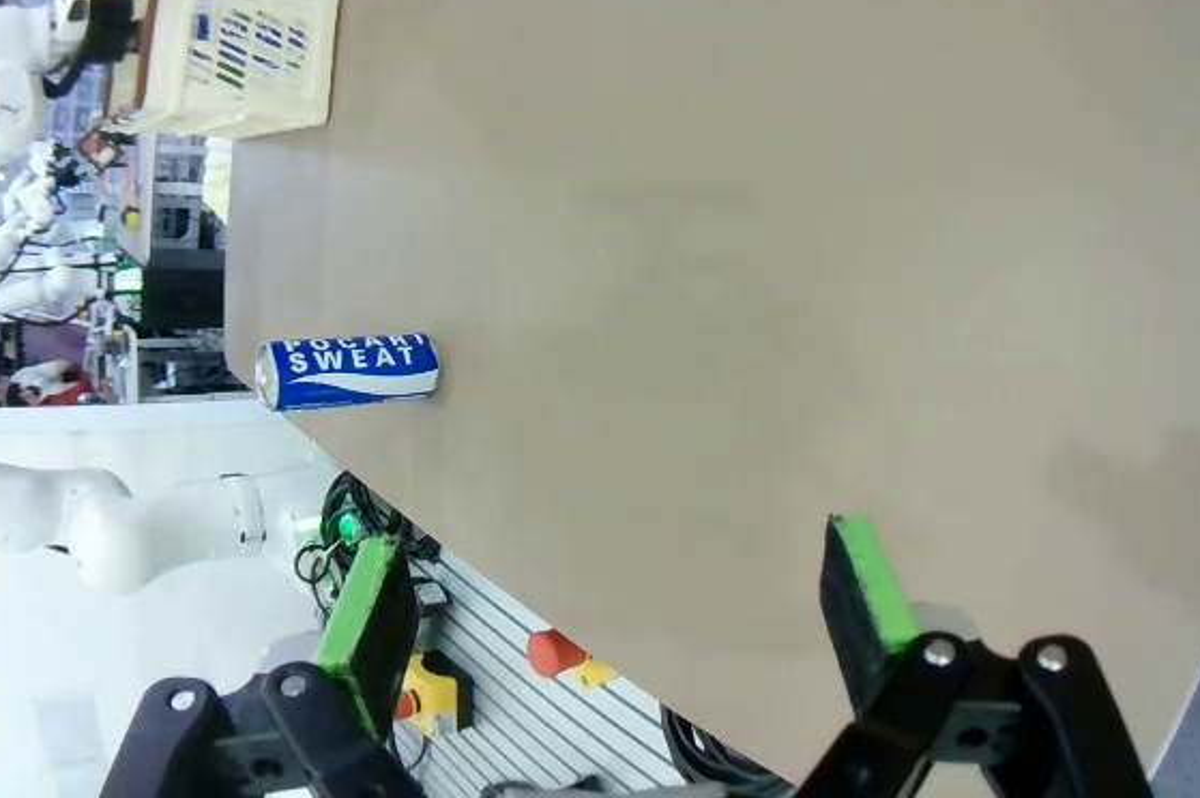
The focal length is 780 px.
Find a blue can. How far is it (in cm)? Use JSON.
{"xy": [348, 372], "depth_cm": 50.6}
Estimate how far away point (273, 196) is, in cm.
92.7
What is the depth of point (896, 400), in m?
0.276
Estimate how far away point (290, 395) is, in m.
0.485
